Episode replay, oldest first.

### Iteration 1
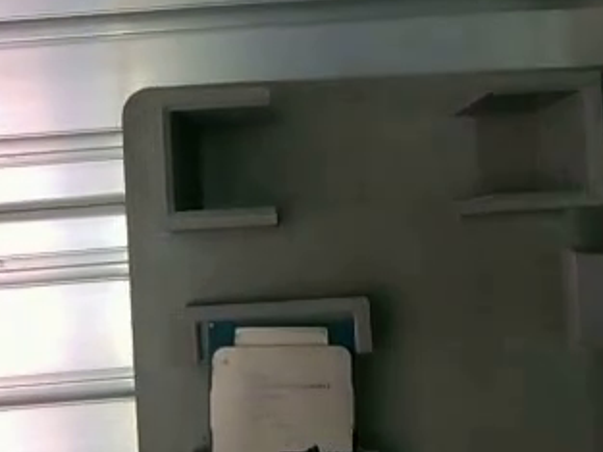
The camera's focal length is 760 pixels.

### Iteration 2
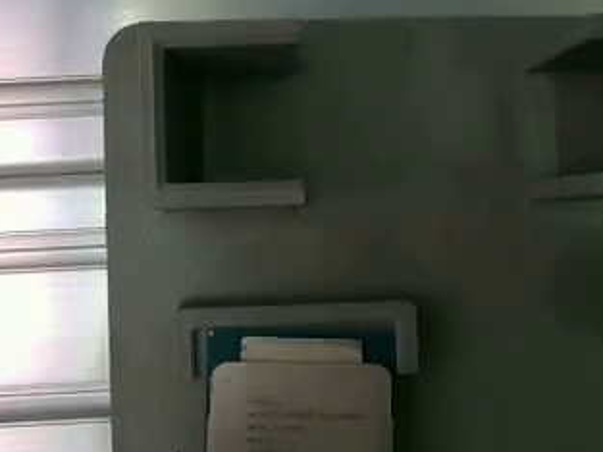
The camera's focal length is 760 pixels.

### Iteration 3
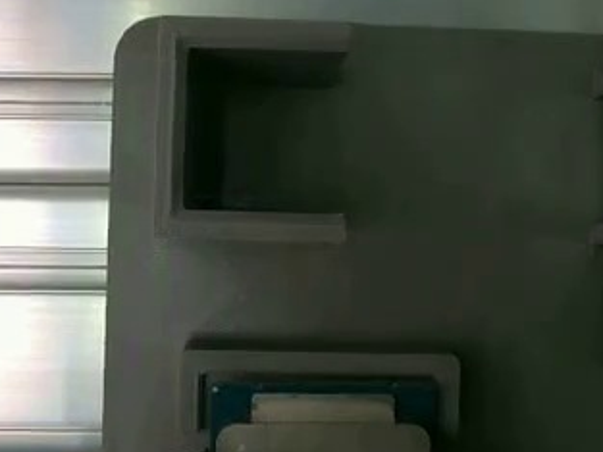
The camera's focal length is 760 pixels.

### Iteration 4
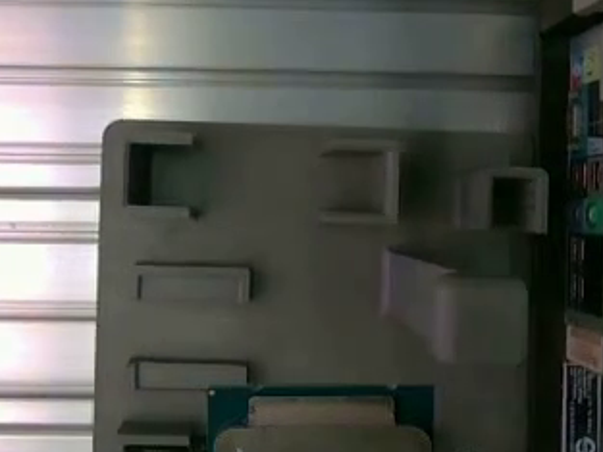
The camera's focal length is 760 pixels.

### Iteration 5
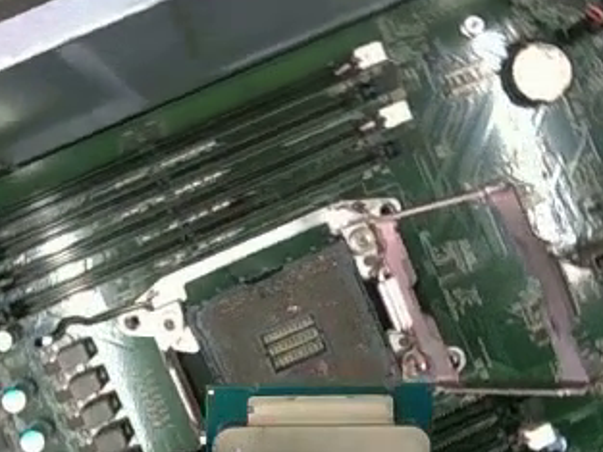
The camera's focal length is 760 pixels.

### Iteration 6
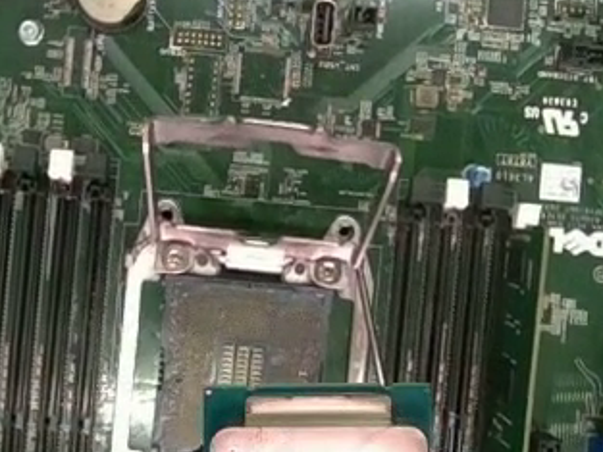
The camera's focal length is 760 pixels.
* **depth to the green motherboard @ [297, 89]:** 0.238 meters
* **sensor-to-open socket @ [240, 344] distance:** 0.235 meters
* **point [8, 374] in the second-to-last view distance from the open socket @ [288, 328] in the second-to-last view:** 0.097 meters
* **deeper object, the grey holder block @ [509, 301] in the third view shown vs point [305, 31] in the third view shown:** The grey holder block @ [509, 301] in the third view shown
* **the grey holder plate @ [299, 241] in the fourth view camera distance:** 0.380 meters
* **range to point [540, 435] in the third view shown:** 0.174 meters
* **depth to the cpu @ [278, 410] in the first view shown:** 0.233 meters
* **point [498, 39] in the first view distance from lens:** 0.257 meters
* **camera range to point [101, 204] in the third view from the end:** 0.374 meters
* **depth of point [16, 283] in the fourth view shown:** 0.378 meters
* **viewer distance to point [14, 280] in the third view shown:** 0.172 meters
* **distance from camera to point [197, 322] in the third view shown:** 0.168 meters
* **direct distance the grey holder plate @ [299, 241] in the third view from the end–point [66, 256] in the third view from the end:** 0.117 meters
